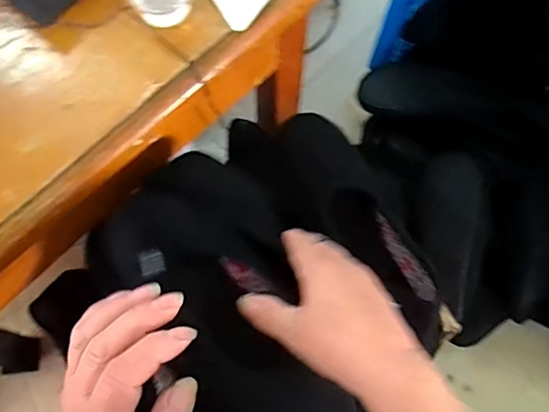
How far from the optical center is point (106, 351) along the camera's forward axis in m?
0.271

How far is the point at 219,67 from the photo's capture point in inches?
15.01

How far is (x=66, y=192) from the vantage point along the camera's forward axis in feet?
1.113

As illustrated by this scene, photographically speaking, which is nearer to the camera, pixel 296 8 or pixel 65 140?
pixel 65 140

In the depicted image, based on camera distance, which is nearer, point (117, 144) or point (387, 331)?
point (387, 331)

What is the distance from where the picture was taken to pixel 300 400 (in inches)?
16.01

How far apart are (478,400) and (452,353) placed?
85 mm

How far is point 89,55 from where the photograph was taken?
36.3 cm

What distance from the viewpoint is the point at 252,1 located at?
38.1cm

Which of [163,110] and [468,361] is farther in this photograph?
[468,361]

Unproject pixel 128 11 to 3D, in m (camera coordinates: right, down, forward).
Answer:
(-0.114, -0.152, 0.377)

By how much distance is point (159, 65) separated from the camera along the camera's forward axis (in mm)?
363

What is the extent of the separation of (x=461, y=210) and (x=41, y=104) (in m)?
0.570

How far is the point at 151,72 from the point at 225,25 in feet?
0.228

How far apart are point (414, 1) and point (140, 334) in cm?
72.1

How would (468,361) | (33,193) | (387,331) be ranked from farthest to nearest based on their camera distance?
(468,361)
(33,193)
(387,331)

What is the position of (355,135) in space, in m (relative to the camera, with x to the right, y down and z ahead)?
(0.152, -0.133, 0.926)

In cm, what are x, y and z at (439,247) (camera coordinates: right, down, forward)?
(23.9, 6.1, 72.1)

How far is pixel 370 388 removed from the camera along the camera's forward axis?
280 millimetres

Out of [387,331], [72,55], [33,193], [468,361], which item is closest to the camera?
[387,331]

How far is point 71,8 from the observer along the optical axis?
0.378 m

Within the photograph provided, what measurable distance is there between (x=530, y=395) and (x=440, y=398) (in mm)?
664

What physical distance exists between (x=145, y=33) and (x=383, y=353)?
28.3cm
